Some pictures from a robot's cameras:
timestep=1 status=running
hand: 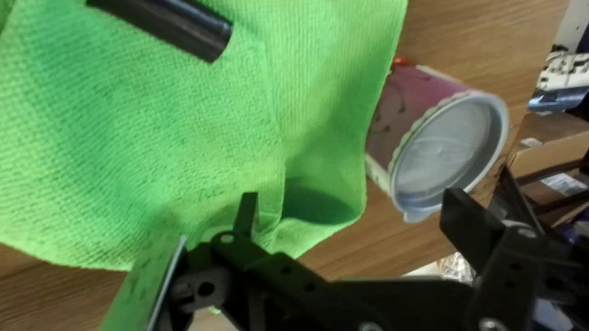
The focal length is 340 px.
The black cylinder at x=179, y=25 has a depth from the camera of 12.3 cm.
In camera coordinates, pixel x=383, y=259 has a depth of 30.3 cm.
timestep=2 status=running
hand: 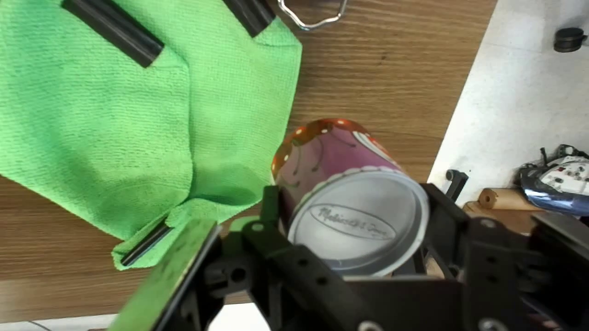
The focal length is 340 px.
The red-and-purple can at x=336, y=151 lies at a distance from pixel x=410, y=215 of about 4.7 cm.
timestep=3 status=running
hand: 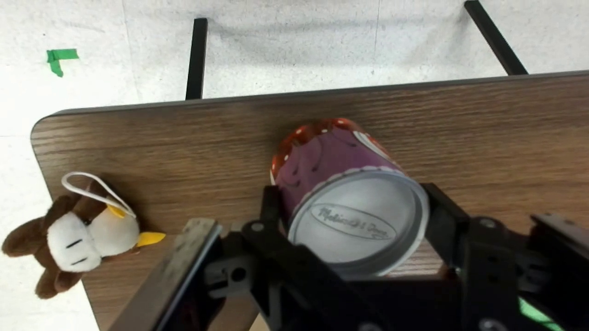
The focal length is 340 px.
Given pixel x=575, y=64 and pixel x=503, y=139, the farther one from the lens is pixel x=575, y=64.
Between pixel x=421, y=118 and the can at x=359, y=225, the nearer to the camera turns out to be the can at x=359, y=225.
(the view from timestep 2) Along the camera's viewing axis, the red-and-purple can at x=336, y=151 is 15.2 cm out.
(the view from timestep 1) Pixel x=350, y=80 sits 17.7 cm from the camera.
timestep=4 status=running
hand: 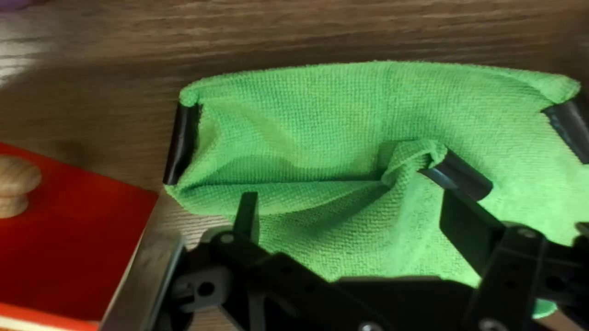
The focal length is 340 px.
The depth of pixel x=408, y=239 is 19.1 cm.
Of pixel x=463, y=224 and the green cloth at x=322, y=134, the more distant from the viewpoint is the green cloth at x=322, y=134.
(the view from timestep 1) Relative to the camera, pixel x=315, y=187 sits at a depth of 21.3 cm.
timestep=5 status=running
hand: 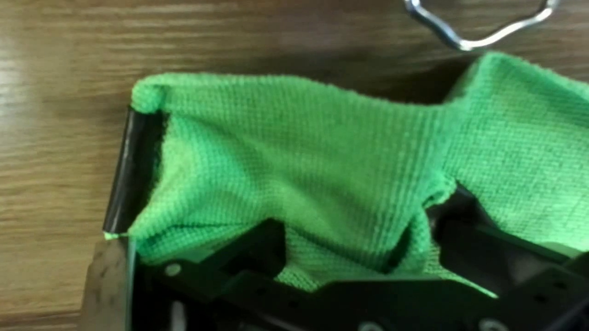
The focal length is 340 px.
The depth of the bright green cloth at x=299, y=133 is 11.1 cm.
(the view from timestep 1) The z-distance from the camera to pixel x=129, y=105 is 13.7 cm.
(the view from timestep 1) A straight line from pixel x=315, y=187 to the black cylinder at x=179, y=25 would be 12.4 cm long.
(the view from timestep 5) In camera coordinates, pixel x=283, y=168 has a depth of 11.9 cm.
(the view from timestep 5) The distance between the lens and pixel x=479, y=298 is 7.6 cm.
